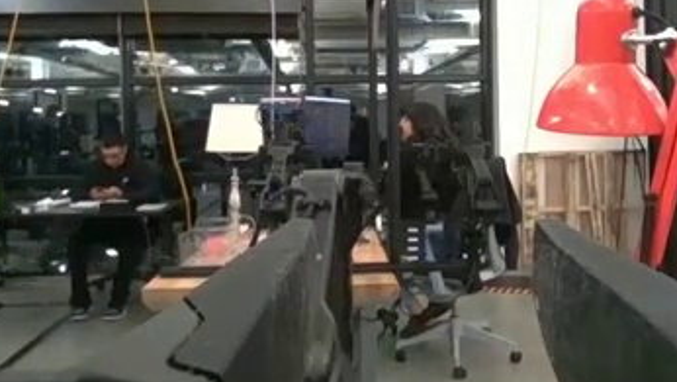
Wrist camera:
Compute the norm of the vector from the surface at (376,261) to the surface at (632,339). 205.1 cm
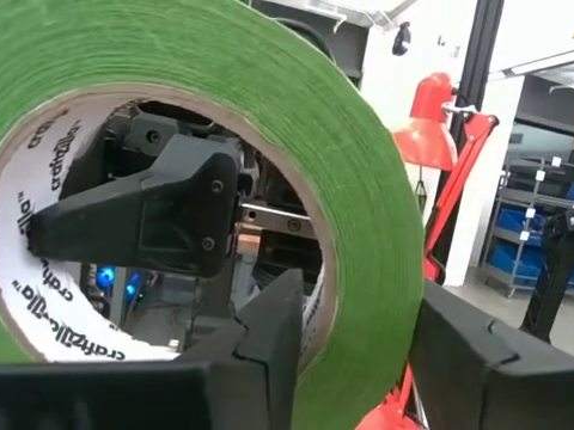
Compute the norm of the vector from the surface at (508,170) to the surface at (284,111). 576.6 cm
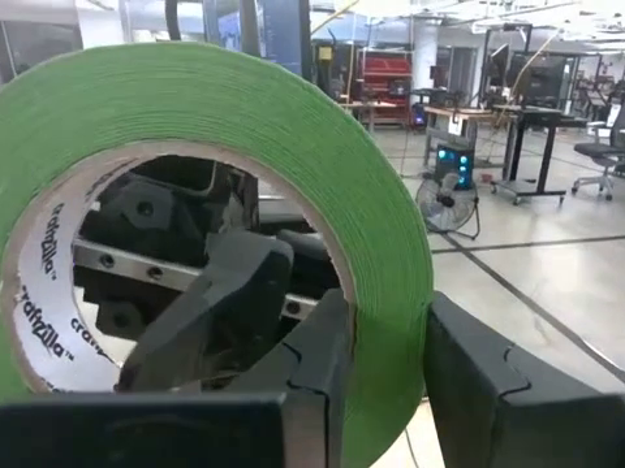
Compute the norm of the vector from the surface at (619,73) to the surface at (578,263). 352.2 cm
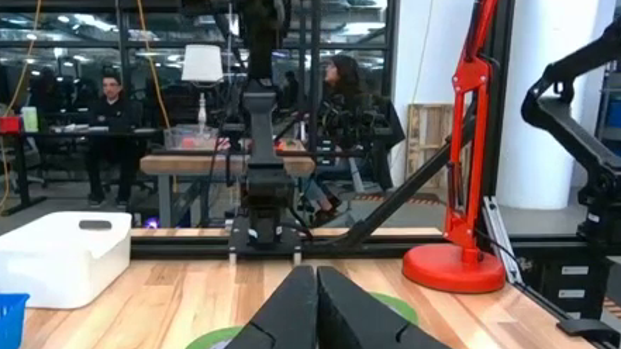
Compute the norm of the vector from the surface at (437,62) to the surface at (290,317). 545.5 cm
